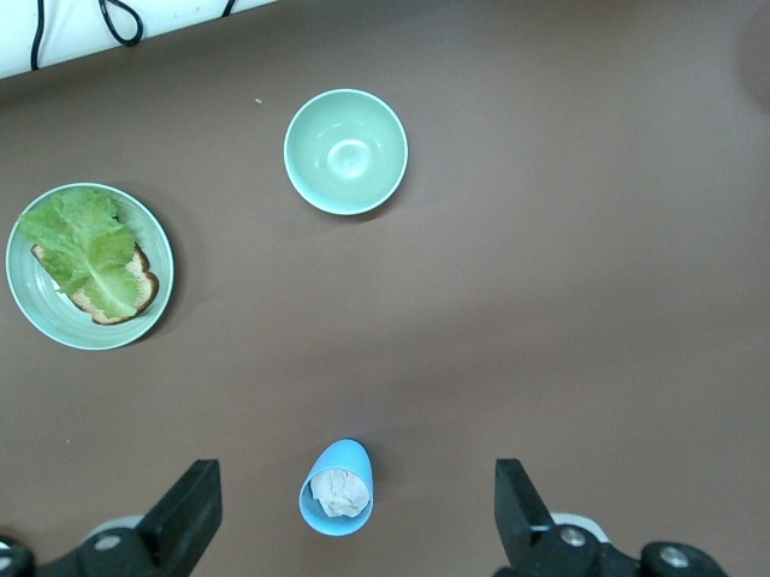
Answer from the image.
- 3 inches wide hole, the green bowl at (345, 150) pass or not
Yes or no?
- no
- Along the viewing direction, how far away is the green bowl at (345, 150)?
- 54.5 centimetres
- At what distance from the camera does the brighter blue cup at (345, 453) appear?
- 53.9 centimetres
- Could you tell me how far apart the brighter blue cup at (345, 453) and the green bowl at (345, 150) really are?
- 35.3 centimetres
